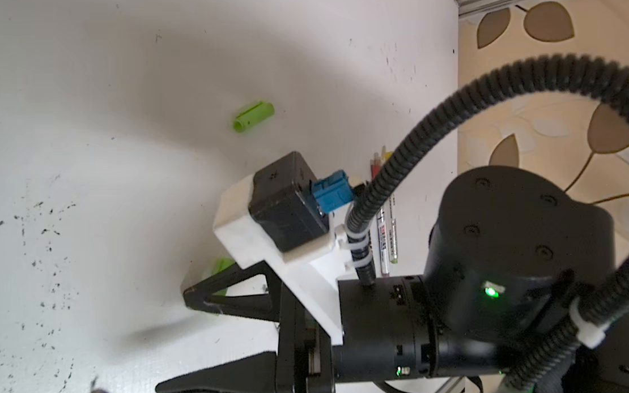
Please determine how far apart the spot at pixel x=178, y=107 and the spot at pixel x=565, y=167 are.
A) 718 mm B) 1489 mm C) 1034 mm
A
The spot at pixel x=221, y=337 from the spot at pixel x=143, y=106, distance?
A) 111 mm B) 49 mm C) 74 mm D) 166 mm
D
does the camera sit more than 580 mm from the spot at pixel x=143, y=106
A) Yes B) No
B
